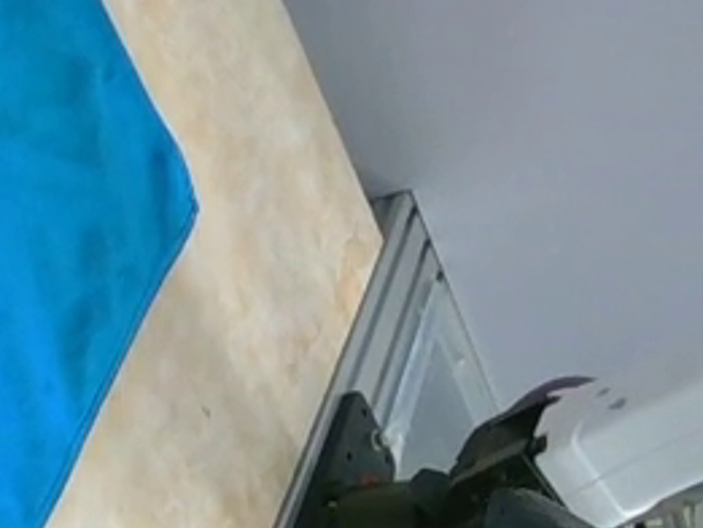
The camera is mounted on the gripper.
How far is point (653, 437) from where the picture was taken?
From where the picture was taken, point (653, 437) is about 560 millimeters away.

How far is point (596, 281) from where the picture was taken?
From where the picture was taken, point (596, 281) is about 922 millimeters away.

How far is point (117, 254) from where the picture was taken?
From where the picture was taken, point (117, 254) is about 530 millimeters away.

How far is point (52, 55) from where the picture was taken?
From where the picture was taken, point (52, 55) is about 513 millimeters away.

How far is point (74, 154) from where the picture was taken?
From where the picture was taken, point (74, 154) is about 513 millimeters away.

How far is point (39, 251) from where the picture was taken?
From where the picture was taken, point (39, 251) is about 476 millimeters away.

